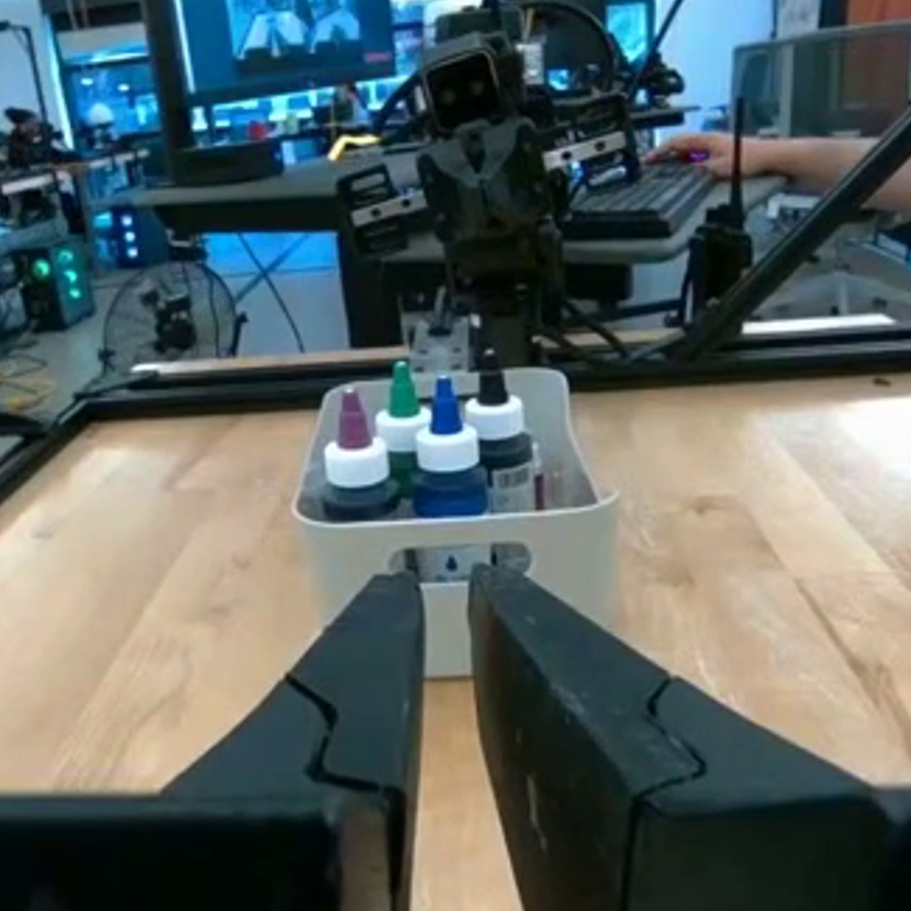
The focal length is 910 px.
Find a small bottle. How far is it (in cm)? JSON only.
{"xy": [360, 497], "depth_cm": 39.0}
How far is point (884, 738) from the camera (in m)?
0.340
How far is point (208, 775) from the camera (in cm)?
6.0
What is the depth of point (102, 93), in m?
4.937
